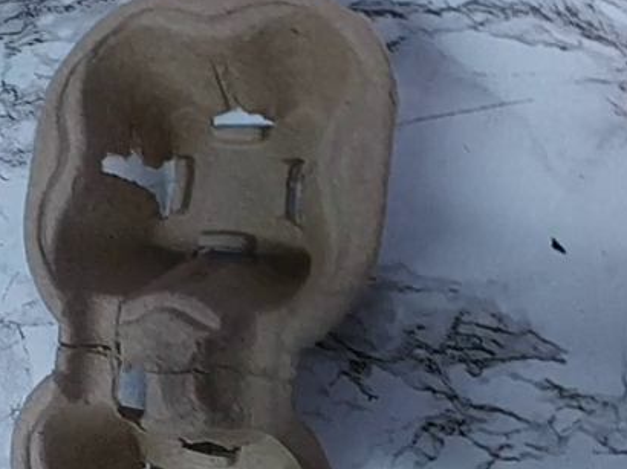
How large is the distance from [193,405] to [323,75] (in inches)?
3.89

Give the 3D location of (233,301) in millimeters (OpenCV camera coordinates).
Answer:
(-21, 17, 135)

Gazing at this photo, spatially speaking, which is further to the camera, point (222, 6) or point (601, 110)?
point (601, 110)

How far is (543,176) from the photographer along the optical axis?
0.16 metres

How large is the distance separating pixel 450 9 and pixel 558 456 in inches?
6.23

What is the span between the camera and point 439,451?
0.15 meters

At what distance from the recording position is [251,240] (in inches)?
6.64

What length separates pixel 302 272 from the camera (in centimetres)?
16.4

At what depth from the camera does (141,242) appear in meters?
0.17

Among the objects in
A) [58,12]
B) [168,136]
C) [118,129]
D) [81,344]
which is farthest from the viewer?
[58,12]

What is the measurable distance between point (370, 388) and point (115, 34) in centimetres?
13.6

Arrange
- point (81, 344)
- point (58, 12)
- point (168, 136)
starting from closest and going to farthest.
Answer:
point (81, 344), point (168, 136), point (58, 12)

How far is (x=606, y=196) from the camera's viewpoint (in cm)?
15.7

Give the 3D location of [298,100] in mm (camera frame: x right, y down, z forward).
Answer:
(-5, -44, 170)

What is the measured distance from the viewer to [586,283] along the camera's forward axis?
0.15 meters

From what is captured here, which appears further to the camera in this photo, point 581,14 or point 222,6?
point 581,14

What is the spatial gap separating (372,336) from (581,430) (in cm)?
7.7

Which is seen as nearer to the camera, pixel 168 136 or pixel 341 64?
pixel 341 64

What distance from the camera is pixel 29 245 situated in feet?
0.46

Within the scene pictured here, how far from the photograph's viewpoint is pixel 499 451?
151 millimetres

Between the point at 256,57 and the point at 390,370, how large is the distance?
10.4 centimetres

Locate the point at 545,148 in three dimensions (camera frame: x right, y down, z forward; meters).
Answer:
(0.076, -0.029, 0.162)
